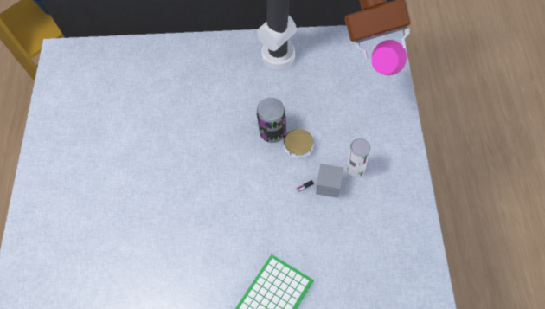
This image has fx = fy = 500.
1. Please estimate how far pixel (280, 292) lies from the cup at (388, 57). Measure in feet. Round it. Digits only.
2
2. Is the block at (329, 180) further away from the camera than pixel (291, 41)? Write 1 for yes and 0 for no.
0
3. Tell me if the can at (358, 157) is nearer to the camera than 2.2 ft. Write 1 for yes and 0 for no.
0
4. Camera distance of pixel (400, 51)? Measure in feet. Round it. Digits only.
4
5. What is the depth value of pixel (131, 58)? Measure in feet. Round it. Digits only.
5
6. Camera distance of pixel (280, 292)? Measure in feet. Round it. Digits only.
4
